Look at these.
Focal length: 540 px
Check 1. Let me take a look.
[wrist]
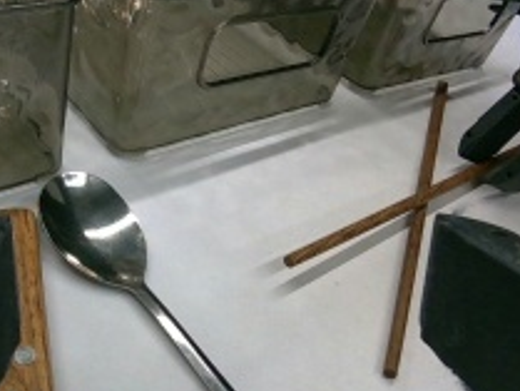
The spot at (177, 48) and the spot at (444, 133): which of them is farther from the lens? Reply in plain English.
Comparing the spot at (177, 48) with the spot at (444, 133), the object at greater depth is the spot at (444, 133).
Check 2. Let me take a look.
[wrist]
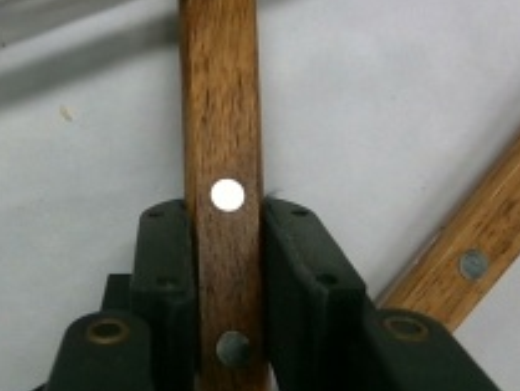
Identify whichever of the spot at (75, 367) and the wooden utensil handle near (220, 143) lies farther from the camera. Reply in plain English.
Comparing the spot at (75, 367) with the wooden utensil handle near (220, 143), the object at greater depth is the wooden utensil handle near (220, 143).
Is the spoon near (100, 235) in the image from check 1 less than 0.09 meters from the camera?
No.
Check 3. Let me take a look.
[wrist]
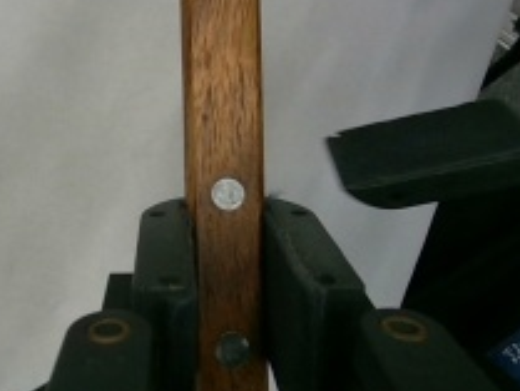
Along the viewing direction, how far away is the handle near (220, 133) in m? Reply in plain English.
Judging by eye, the handle near (220, 133) is 0.086 meters from the camera.
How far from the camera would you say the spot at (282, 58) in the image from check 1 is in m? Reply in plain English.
The spot at (282, 58) in the image from check 1 lies at roughly 0.278 meters from the camera.
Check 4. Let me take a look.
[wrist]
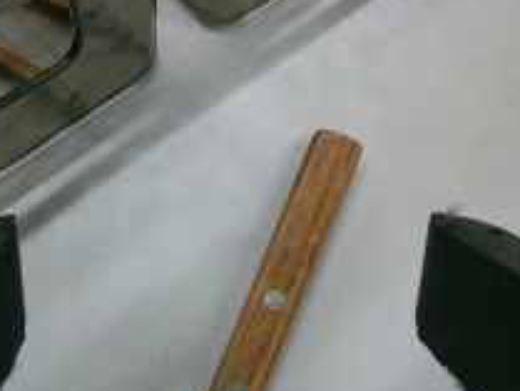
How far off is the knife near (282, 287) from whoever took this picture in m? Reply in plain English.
Looking through the camera, the knife near (282, 287) is about 0.159 meters away.
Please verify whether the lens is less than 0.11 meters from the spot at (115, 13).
No.
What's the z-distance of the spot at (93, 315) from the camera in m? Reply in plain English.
The distance from the camera to the spot at (93, 315) is 0.155 meters.
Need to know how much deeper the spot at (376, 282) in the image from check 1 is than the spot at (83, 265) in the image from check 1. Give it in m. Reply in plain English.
The distance from the camera to the spot at (376, 282) in the image from check 1 minus the distance to the spot at (83, 265) in the image from check 1 comes out to 0.045 meters.
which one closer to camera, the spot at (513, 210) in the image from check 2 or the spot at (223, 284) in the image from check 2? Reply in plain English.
Between the spot at (513, 210) in the image from check 2 and the spot at (223, 284) in the image from check 2, the one more in the foreground is the spot at (223, 284) in the image from check 2.
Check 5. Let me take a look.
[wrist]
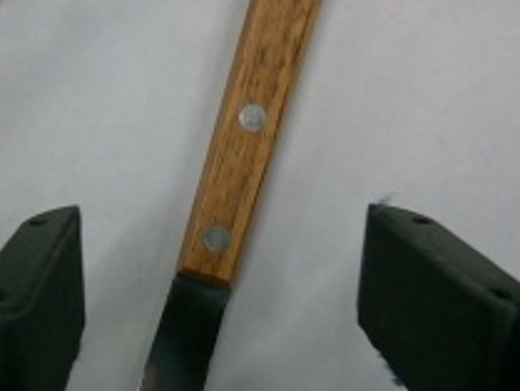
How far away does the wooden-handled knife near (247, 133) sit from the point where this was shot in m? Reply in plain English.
The camera sees the wooden-handled knife near (247, 133) at a depth of 0.122 meters.
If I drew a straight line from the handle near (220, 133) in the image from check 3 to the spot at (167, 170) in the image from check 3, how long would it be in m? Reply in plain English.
The handle near (220, 133) in the image from check 3 and the spot at (167, 170) in the image from check 3 sit about 0.095 meters from each other.
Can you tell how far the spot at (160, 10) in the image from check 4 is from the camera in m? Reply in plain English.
The spot at (160, 10) in the image from check 4 appears at a camera distance of 0.213 meters.
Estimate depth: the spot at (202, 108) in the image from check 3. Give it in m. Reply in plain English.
The z-distance from the camera to the spot at (202, 108) in the image from check 3 is 0.087 meters.
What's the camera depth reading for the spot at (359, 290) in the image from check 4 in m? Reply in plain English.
The spot at (359, 290) in the image from check 4 has a depth from the camera of 0.171 meters.
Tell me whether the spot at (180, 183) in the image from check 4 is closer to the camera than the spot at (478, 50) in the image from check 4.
Yes.
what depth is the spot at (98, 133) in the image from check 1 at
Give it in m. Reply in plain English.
The spot at (98, 133) in the image from check 1 has a depth from the camera of 0.244 meters.
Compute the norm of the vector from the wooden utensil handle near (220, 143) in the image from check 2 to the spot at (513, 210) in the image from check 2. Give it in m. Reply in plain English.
The real-world distance between the wooden utensil handle near (220, 143) in the image from check 2 and the spot at (513, 210) in the image from check 2 is approximately 0.066 meters.
